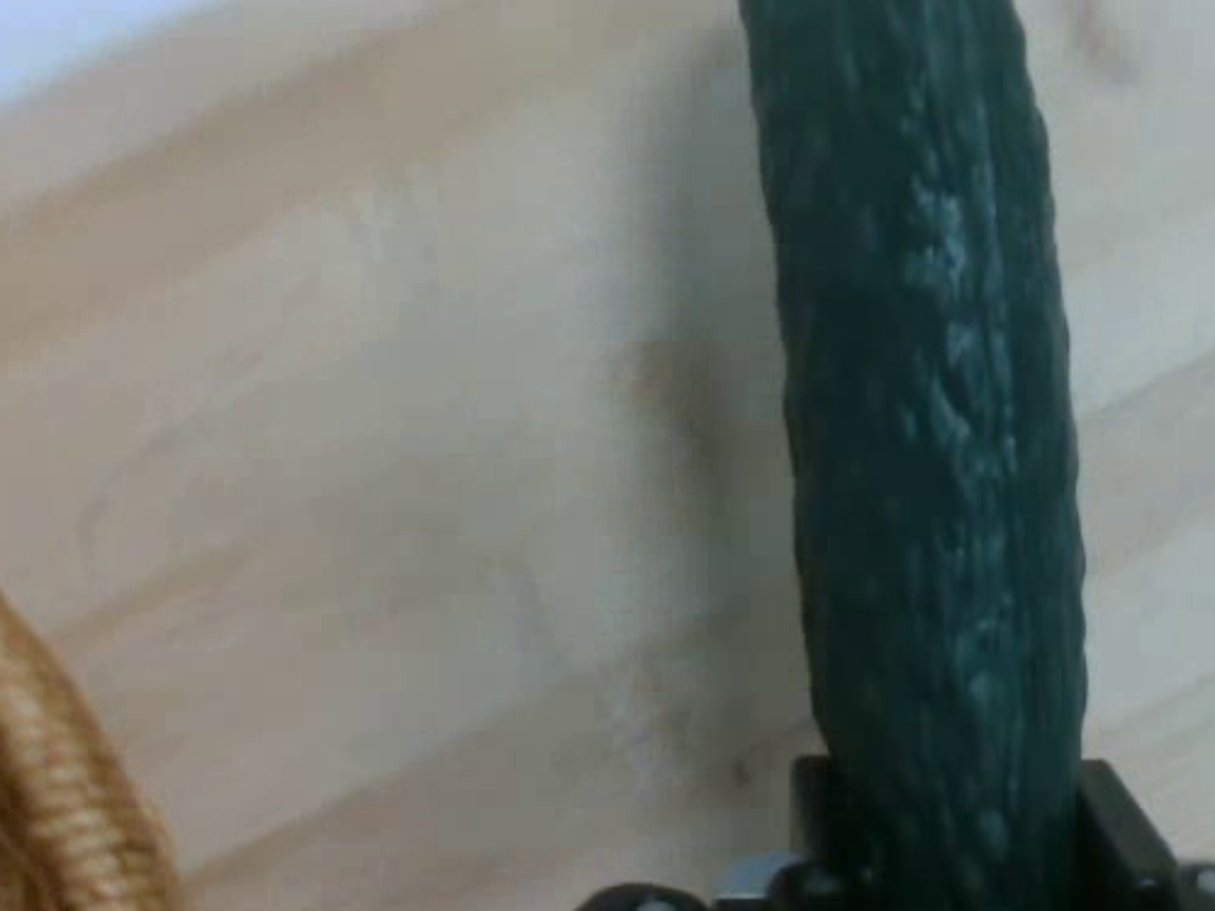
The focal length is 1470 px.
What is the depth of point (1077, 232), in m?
0.258
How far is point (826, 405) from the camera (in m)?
0.159
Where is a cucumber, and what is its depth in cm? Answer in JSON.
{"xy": [928, 478], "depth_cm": 15.4}
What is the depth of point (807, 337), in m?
0.160
